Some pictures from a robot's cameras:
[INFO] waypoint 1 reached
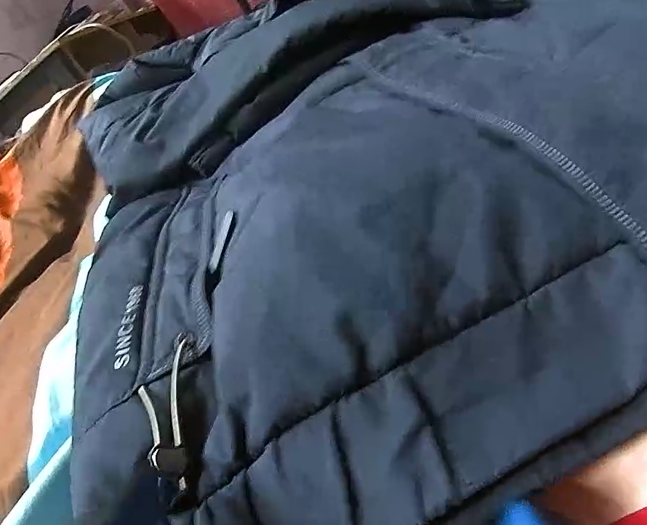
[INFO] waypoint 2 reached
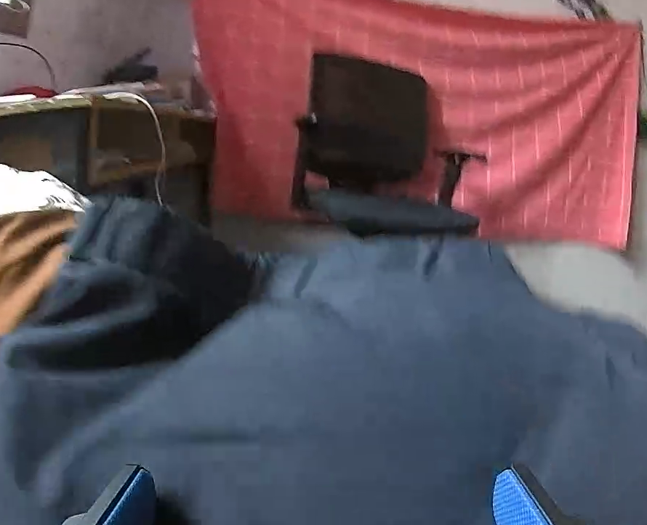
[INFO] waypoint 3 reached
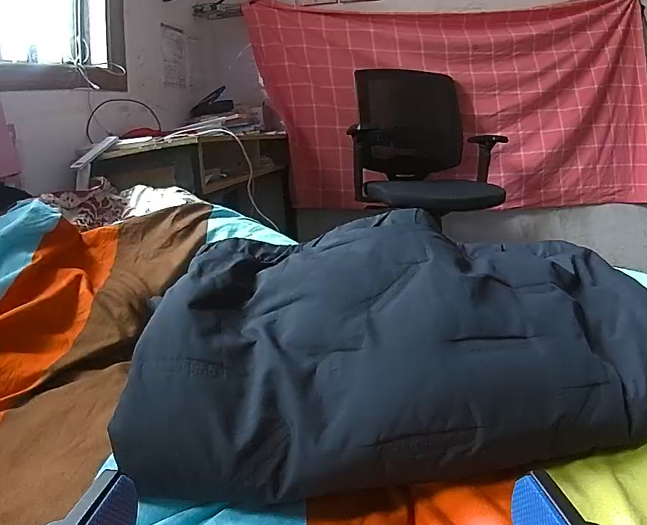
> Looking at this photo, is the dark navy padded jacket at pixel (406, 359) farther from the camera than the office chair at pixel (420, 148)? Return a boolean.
false
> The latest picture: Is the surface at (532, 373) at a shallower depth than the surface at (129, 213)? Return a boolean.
true
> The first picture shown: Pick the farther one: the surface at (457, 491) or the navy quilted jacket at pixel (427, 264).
the navy quilted jacket at pixel (427, 264)
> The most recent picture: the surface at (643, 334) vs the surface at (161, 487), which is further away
the surface at (643, 334)
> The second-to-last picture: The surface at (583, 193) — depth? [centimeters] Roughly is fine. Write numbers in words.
one hundred seventy centimetres
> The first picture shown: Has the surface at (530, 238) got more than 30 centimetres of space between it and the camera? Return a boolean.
false
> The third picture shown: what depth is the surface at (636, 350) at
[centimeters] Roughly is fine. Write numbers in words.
thirty-one centimetres
